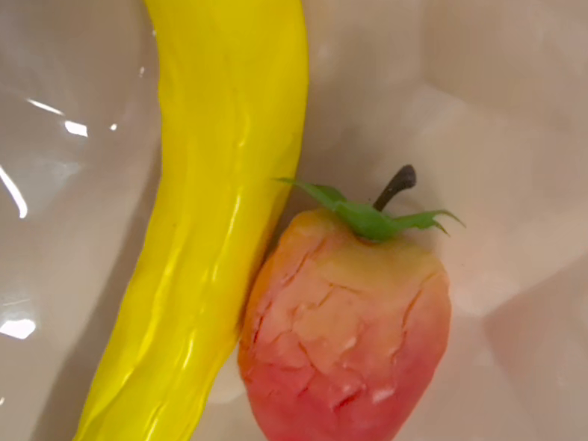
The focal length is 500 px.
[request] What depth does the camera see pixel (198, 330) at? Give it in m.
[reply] That's 0.130 m.
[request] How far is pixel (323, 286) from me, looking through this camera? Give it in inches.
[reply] Estimated at 4.5 in.
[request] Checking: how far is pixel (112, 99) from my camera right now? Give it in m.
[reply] I'd estimate 0.148 m.
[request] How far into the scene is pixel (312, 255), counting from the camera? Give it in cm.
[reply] Somewhere near 11.9 cm.
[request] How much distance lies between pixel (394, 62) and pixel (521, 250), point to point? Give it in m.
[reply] I'd say 0.057 m.
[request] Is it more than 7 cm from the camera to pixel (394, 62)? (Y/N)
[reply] Y
